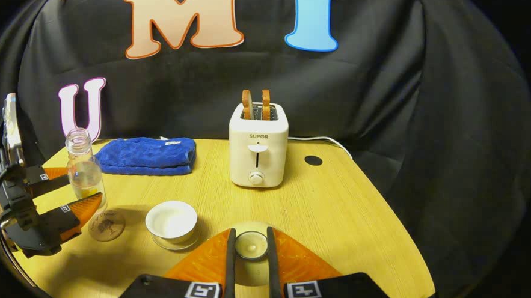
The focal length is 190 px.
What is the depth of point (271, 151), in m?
0.385
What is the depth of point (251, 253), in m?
0.119
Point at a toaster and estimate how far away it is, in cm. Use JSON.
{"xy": [258, 136], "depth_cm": 37.2}
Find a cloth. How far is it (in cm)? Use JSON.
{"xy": [140, 155], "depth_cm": 49.9}
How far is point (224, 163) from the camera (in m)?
0.548
